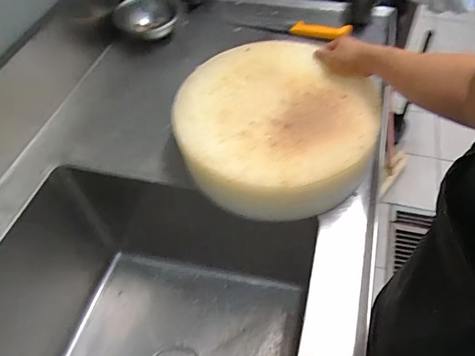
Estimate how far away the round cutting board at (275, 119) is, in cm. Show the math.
Edge pixels: (172, 130), (380, 130)
True size ≈ 38.3 cm
Apparent size = 380 - 172 = 208 px
Focal length ≈ 390 px
Distance from the camera = focal length · true size / apparent size = 390 · 38.3 / 208 = 71.8 cm
